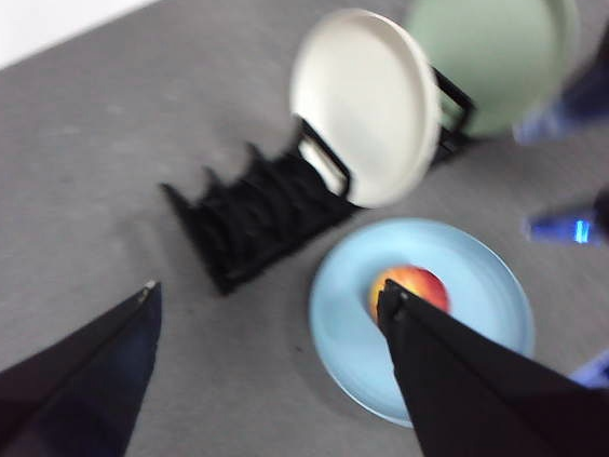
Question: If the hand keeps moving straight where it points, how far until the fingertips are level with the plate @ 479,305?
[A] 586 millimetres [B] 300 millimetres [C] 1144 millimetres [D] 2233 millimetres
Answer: [B] 300 millimetres

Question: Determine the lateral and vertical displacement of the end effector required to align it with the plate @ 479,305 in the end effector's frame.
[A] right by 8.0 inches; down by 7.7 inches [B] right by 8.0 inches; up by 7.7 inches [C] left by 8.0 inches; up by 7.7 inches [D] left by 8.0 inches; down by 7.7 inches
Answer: [A] right by 8.0 inches; down by 7.7 inches

